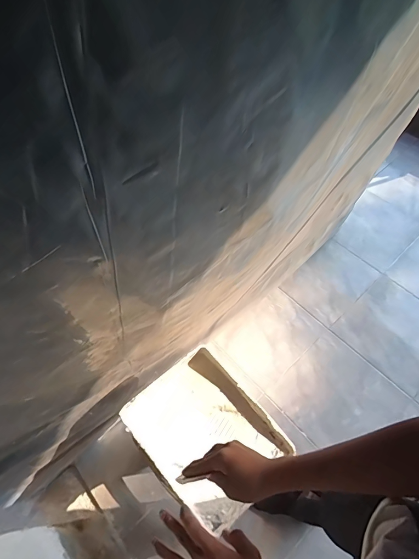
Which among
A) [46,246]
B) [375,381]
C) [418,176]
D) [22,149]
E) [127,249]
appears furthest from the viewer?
[418,176]

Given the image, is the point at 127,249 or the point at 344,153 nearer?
the point at 127,249

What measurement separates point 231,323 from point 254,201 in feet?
3.048

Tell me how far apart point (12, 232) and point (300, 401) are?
4.085 feet

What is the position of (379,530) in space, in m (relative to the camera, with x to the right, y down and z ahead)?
(0.213, 0.314, 0.429)

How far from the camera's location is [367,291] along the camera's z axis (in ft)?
4.978

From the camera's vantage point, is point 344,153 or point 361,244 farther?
point 361,244

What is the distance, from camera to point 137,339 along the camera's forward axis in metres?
0.755

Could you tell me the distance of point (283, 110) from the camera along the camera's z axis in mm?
450

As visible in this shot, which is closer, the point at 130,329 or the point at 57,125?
the point at 57,125

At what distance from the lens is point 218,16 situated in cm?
29.0

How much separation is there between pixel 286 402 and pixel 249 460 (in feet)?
2.821

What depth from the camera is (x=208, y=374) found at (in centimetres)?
90.9

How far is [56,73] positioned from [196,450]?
2.734 feet

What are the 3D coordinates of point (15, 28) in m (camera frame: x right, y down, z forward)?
(-0.128, -0.165, 0.226)

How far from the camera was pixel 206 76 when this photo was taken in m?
0.327

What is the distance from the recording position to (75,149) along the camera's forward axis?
0.301 metres

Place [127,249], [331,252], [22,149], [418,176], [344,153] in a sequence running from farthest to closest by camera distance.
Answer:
[418,176] → [331,252] → [344,153] → [127,249] → [22,149]

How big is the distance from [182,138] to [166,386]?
683mm

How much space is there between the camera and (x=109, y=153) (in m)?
0.324

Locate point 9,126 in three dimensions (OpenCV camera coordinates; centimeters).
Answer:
(-15.4, -11.8, 26.4)

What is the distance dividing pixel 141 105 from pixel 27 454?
92.2cm

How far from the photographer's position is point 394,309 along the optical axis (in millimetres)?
1476
